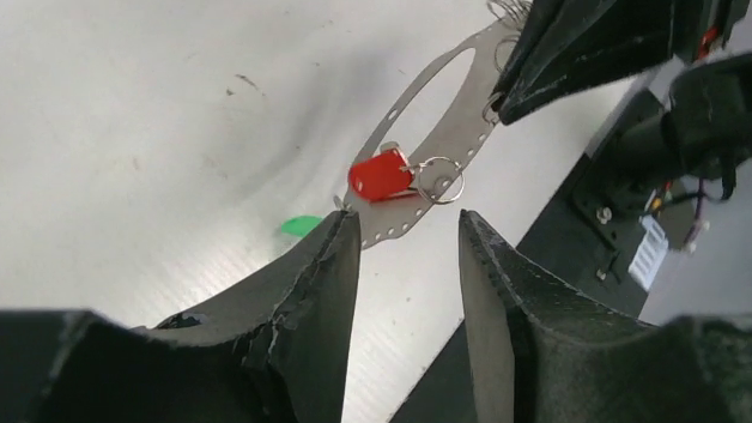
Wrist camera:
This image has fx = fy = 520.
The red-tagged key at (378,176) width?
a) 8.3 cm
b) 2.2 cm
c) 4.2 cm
b
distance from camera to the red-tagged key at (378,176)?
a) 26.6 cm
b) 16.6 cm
a
